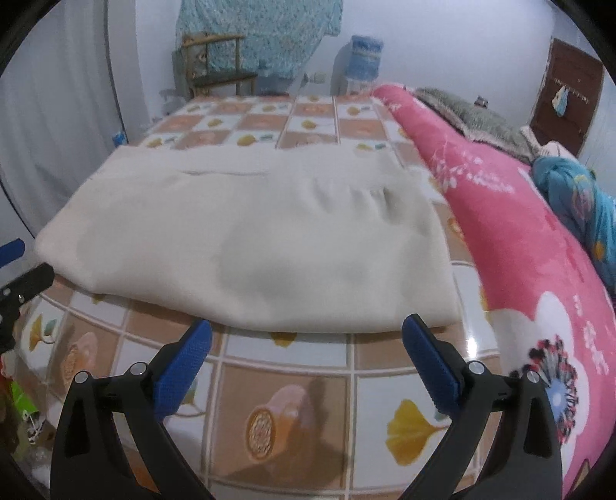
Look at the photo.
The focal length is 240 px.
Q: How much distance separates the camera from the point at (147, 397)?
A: That's 2.0 inches.
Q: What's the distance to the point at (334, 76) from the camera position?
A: It's 62.3 inches away.
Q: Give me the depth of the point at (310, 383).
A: Looks like 6.1 inches.
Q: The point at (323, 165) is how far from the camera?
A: The camera is 10.0 inches from the point at (323, 165).
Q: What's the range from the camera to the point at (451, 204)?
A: About 11.2 inches from the camera.
